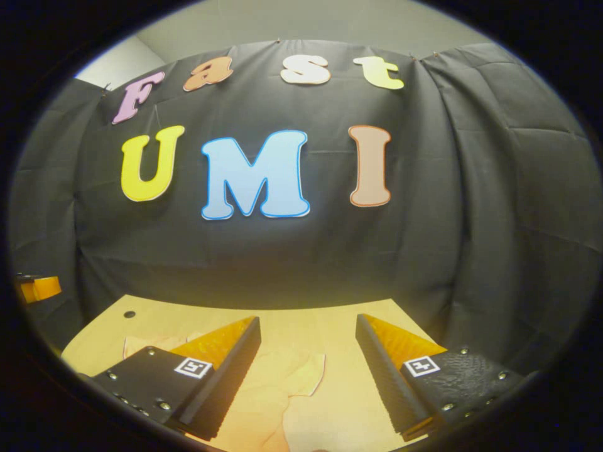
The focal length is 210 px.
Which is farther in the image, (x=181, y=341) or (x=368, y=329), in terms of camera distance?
(x=181, y=341)

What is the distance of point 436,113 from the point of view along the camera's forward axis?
60.6cm

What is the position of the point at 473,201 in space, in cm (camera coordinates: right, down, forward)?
(59.0, -10.1, 49.7)

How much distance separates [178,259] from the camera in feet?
2.011

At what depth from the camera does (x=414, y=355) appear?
0.070 meters

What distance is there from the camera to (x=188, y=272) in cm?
61.8

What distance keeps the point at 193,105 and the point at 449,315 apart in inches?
53.42

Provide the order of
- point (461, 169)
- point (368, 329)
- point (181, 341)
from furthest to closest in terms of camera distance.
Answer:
1. point (461, 169)
2. point (181, 341)
3. point (368, 329)

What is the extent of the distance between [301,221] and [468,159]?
688 mm

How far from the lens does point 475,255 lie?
46.6 cm

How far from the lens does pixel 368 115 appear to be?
0.662 metres

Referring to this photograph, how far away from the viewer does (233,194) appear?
62.2 cm

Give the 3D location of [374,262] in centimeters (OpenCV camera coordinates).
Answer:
(25.0, 14.2, 64.5)

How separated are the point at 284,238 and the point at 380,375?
0.569 metres

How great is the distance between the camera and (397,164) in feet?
2.154

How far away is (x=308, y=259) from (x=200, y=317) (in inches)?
17.50

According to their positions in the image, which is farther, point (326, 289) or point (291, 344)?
point (326, 289)

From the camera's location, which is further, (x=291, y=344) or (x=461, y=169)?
(x=461, y=169)

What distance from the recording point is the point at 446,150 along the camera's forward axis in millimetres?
587

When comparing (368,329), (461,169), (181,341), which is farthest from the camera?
(461,169)

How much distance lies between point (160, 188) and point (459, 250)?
1.111m

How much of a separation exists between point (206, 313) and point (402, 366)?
709mm

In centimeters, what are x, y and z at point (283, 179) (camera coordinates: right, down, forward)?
(-5.8, -17.0, 62.5)
